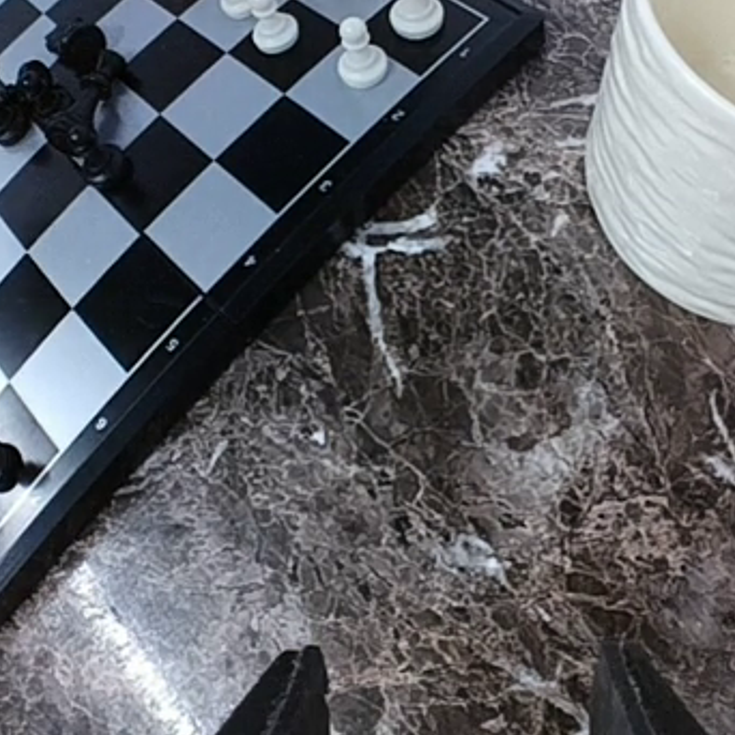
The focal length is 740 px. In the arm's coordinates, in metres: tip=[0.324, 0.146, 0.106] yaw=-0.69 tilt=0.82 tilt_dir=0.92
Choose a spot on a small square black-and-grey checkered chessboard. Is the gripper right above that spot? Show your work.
Small square black-and-grey checkered chessboard: pixel (54, 314)
Going straight down, the gripper lands at: (480, 636)
Offset right in the picture ≈ -0.131 m
Offset up in the picture ≈ 0.090 m
Picture right, in the arm's axes = (cos(yaw), sin(yaw)) = (cos(-0.69), sin(-0.69)) = (0.771, -0.637)
Picture up, in the arm's axes = (-sin(yaw), cos(yaw)) = (0.637, 0.771)
Move = offset right × picture right + offset up × picture up = -0.131 × (0.771, -0.637) + 0.090 × (0.637, 0.771) = (-0.044, 0.153) m
Target = tip + move = (0.324, 0.146) + (-0.044, 0.153) = (0.280, 0.299) m
Length of the move = √((-0.044)² + 0.153²) = 0.159 m
Lined up (within 0.02 m)? 0.159 ≥ 0.02, so no
